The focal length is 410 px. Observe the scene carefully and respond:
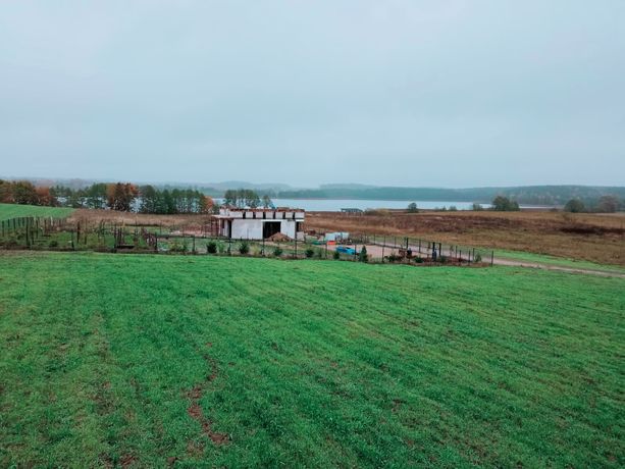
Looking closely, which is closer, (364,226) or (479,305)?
(479,305)

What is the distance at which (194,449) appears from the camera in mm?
4414

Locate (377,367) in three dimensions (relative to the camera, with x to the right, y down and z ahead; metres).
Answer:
(1.06, 2.17, 6.73)

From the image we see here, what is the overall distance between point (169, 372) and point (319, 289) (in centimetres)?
645

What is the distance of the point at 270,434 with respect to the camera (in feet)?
15.5

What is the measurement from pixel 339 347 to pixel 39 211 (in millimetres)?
52785

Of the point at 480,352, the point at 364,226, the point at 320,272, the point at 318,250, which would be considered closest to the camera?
the point at 480,352

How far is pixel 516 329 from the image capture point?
9.20m

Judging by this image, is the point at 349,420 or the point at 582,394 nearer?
the point at 349,420

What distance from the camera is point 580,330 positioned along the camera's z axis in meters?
9.42

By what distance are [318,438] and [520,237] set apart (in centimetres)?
4508

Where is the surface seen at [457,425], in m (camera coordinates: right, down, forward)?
(1.78, 2.35, 5.08)

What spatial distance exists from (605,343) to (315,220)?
57236 mm

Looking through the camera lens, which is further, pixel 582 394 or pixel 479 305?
pixel 479 305

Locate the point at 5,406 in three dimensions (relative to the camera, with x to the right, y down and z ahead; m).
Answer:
(-3.67, 2.05, 4.94)

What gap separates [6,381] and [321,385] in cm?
423

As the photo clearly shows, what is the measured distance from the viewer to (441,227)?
53.2m

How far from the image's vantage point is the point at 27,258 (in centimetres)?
1373

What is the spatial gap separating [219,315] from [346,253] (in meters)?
16.3

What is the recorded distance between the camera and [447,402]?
565 cm

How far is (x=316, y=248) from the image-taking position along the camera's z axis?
27.4 meters

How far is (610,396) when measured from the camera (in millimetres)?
6141

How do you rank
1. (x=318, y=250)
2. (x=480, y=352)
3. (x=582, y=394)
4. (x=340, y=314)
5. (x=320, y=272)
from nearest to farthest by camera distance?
(x=582, y=394) → (x=480, y=352) → (x=340, y=314) → (x=320, y=272) → (x=318, y=250)
